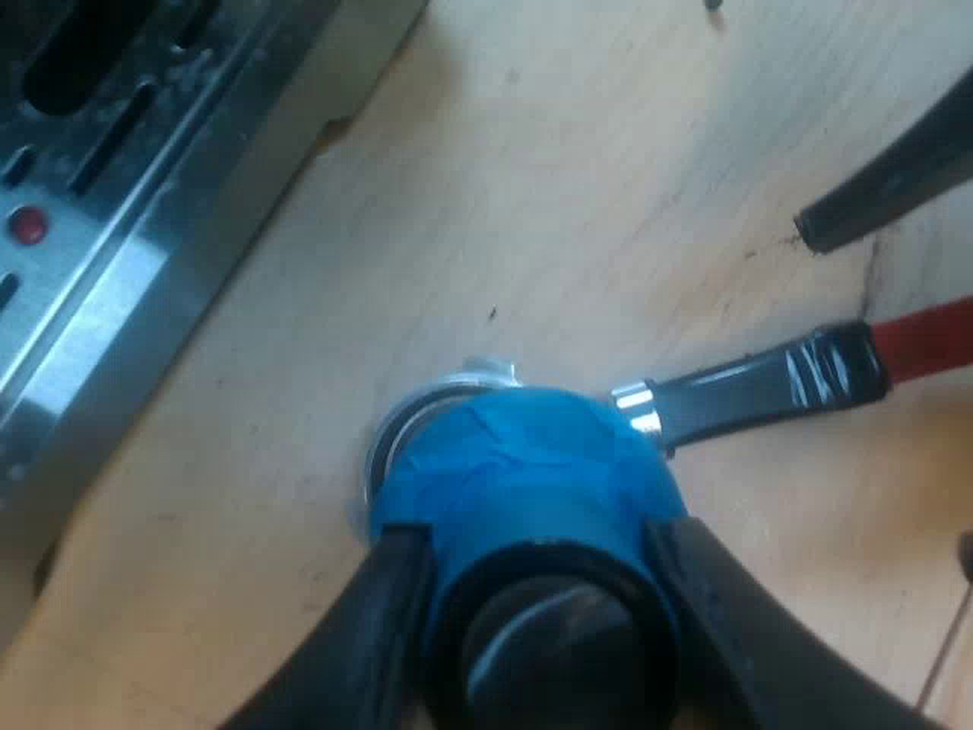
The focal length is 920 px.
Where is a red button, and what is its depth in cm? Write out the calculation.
Position in the image: (28, 224)
Opposite edges: (28, 206), (28, 244)
Apparent size = 244 - 206 = 38 px
Actual size ~ 1.0 cm
Depth = focal length * actual size / apparent size = 920 * 1.0 / 38 = 24.2 cm
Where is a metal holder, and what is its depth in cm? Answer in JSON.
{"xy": [399, 425], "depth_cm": 28.7}
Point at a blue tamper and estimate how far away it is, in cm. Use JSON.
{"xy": [517, 470], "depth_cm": 11.9}
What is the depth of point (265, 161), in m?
0.27
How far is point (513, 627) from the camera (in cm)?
8.8
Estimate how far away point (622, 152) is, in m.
0.32
